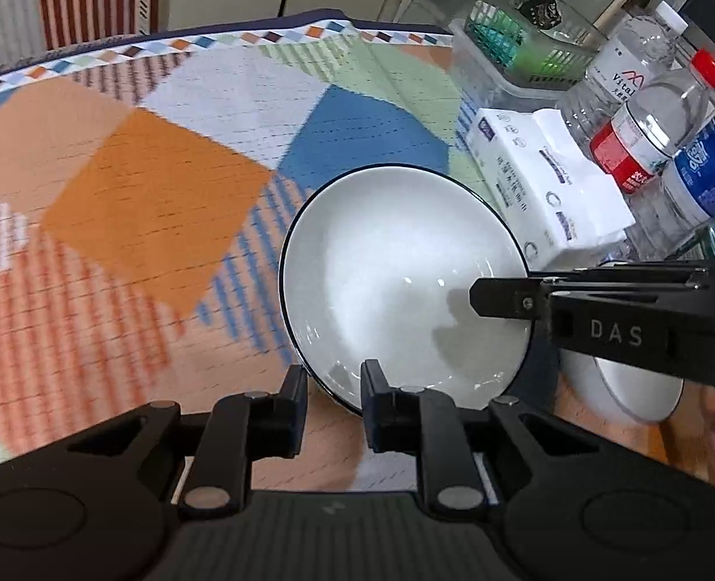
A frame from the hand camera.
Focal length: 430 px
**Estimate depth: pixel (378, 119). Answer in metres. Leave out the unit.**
0.345

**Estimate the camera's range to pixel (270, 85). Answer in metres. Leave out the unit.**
0.328

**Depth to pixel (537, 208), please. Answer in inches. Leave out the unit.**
11.6

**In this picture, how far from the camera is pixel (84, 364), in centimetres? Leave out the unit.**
19.8

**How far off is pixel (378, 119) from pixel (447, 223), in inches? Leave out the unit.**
7.2

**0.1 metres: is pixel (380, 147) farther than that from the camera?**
Yes

